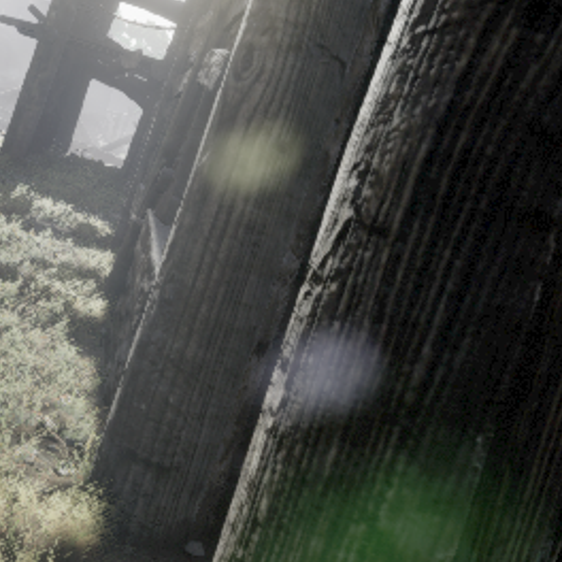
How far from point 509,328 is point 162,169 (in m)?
4.28

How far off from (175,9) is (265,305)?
17.0m

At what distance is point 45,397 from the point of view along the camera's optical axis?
12.0 ft

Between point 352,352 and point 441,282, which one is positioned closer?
point 441,282

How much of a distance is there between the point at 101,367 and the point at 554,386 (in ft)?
12.7

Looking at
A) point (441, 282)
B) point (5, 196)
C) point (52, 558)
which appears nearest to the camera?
point (441, 282)

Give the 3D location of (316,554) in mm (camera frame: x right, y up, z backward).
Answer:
(39, -299, -762)

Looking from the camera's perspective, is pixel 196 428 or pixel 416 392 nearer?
pixel 416 392

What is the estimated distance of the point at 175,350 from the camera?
265 centimetres

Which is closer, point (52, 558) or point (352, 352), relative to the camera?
point (352, 352)

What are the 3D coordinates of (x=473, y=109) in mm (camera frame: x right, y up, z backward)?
(208, 186, -726)

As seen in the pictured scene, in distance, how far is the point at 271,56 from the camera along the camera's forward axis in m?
2.58

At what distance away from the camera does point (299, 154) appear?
2.63 meters

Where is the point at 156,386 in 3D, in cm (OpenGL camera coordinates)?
(-48, -40, -266)

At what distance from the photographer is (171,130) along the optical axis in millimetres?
5040

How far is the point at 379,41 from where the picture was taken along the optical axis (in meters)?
2.96

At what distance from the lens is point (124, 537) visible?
2.69 m

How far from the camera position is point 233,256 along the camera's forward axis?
261cm

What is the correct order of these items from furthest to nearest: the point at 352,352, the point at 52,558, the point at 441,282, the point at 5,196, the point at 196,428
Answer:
the point at 5,196
the point at 196,428
the point at 52,558
the point at 352,352
the point at 441,282

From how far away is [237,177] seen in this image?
2.60 meters

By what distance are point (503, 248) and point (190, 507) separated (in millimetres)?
2337

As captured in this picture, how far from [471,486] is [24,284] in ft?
16.0

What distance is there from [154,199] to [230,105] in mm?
2449
